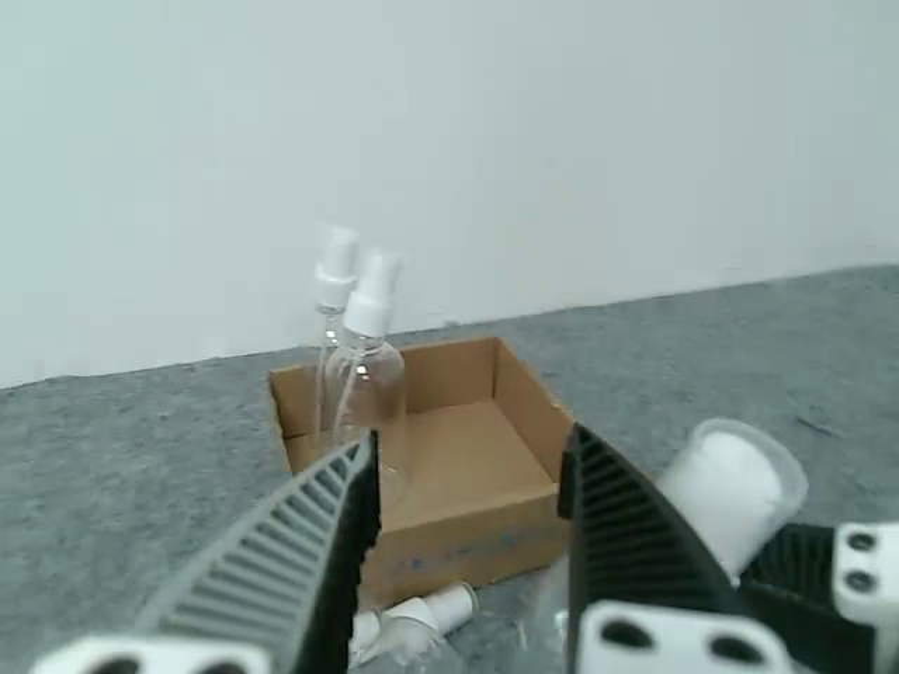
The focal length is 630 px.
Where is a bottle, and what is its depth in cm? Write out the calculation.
Location: (367, 371)
Edge pixels: (324, 382), (404, 380)
Span in pixels = sqrt((404 - 324)^2 + (382 - 380)^2) = 80 px
True span: about 4.2 cm
Distance from the camera = focal length * true span / span in pixels = 630 * 4.2 / 80 = 33.1 cm
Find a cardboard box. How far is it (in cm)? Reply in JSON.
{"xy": [475, 520], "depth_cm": 28.2}
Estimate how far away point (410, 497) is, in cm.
36.1
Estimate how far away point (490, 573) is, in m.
0.31
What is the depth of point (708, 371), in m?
0.49
